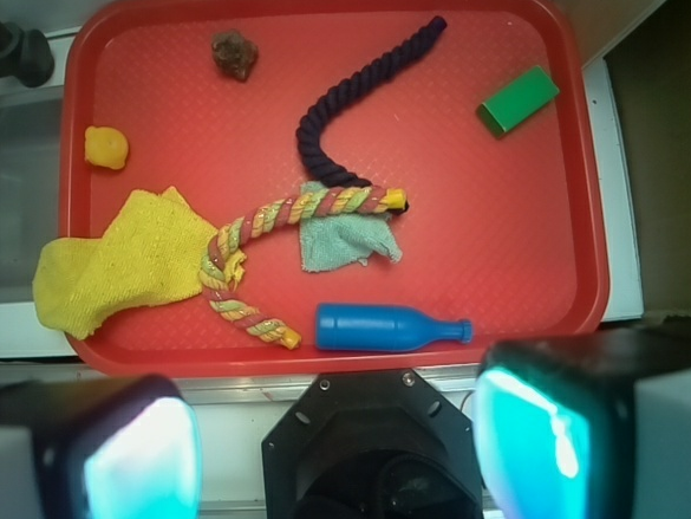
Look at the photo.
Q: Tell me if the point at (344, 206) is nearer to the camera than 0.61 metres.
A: yes
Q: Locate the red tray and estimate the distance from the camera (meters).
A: (571, 278), 0.30 metres
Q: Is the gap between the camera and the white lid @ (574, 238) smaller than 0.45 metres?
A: I can't see the white lid here.
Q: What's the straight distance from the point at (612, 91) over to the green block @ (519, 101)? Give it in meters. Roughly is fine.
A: around 0.10 metres
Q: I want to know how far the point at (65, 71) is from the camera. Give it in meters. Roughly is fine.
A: around 0.30 metres
